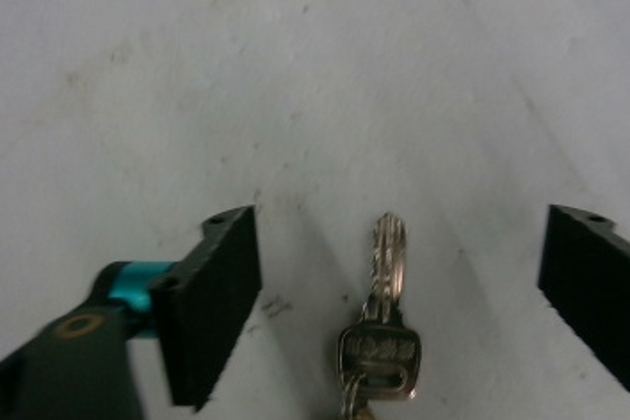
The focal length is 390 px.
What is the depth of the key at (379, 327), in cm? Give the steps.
True size ≈ 5.3 cm
Edge pixels: (379, 219), (379, 399)
Size in pixels = 399 - 219 = 180 px
Depth = focal length * true size / size in pixels = 390 * 5.3 / 180 = 11.5 cm
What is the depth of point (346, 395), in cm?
11.2
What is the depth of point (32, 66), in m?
0.13
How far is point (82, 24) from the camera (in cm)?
12.8
